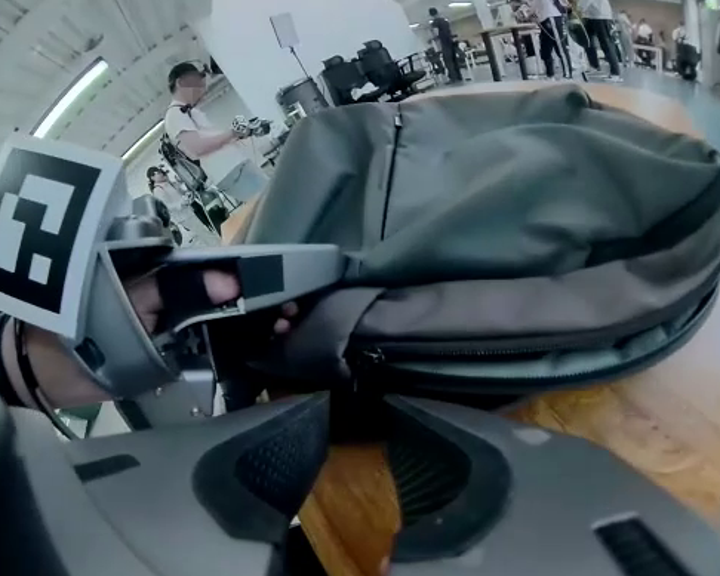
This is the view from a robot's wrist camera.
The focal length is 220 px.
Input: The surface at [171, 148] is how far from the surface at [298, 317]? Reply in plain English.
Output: That's roughly 175cm.
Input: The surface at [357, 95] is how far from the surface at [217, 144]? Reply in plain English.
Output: That's roughly 221cm.
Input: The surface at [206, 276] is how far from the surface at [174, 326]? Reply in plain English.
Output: That's roughly 3cm.
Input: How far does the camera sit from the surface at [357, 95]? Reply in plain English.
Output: About 239cm.
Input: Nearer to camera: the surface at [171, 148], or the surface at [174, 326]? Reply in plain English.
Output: Closer: the surface at [174, 326]
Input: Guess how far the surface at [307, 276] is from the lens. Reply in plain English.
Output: About 13cm from the camera.
